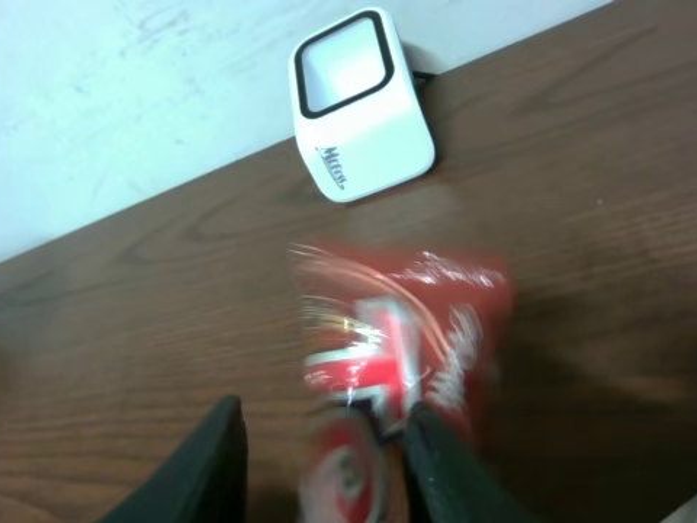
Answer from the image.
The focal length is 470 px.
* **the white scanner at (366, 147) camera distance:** 31.0 centimetres
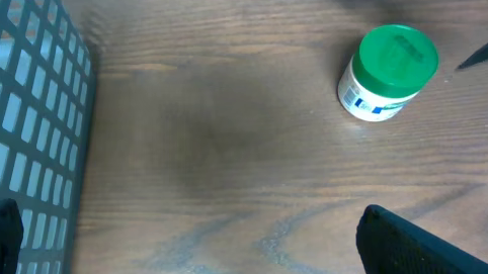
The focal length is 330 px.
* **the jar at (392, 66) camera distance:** 28.7 centimetres
